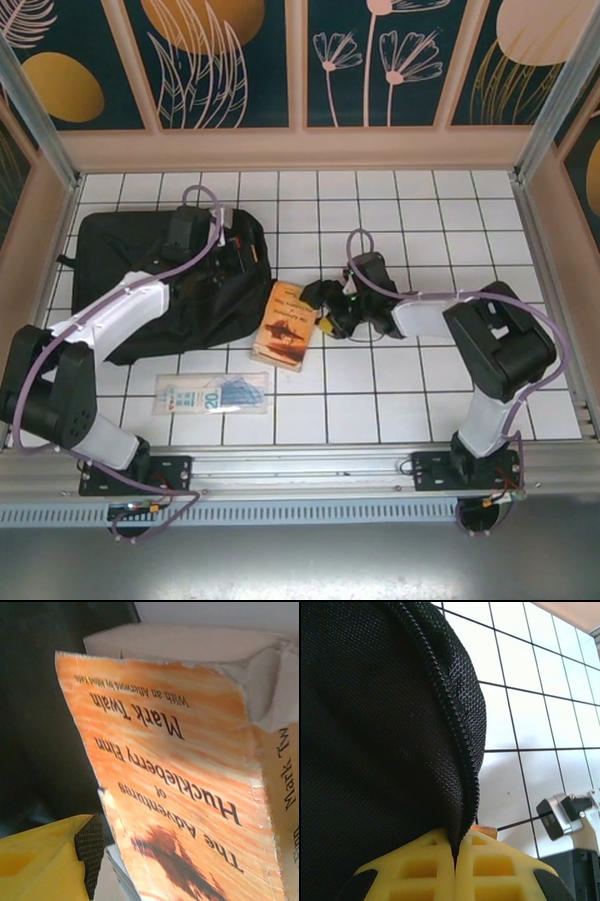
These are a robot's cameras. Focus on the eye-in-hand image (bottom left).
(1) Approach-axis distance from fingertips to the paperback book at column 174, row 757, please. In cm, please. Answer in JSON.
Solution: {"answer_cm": 1.6}
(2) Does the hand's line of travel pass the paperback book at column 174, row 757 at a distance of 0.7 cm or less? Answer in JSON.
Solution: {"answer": false}
